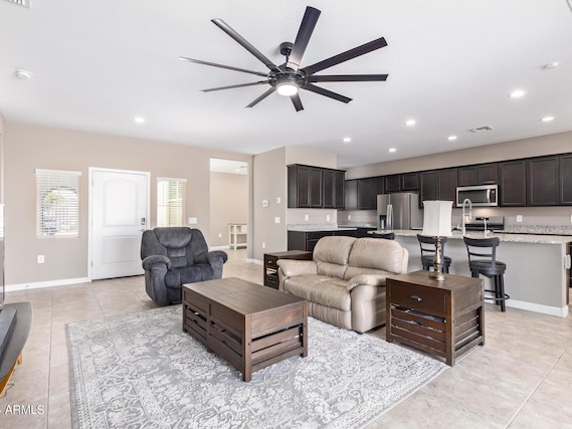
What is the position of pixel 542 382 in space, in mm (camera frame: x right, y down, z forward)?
(1802, 1179, 2087)

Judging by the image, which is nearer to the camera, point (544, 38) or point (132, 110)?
point (544, 38)

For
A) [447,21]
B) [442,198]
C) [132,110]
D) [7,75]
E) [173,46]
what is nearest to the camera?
[447,21]

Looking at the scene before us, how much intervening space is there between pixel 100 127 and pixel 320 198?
14.0ft

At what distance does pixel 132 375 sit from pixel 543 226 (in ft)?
22.1

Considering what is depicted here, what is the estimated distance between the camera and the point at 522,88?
3.43 m

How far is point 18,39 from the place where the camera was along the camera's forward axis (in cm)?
261

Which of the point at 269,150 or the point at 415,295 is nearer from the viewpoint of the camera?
the point at 415,295

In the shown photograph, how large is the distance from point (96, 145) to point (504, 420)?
6484mm

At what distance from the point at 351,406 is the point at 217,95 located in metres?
3.46

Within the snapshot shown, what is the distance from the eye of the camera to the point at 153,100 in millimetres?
3934

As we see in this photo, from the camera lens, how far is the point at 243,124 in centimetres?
490

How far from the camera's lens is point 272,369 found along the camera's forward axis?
2.31 metres

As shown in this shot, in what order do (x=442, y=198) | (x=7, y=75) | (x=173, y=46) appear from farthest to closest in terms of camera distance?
(x=442, y=198), (x=7, y=75), (x=173, y=46)

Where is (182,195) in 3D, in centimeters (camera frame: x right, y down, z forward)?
(-215, -40, 643)

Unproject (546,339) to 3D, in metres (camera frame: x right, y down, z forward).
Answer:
(2.46, 1.18, 2.81)

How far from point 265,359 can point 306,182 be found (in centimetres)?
457

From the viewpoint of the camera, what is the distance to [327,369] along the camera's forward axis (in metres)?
2.29

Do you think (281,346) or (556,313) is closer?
(281,346)

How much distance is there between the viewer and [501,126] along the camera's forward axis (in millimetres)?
4865

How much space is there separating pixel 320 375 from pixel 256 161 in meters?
5.80

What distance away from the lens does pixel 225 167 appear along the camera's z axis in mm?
9463

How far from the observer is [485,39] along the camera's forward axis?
2.48 m
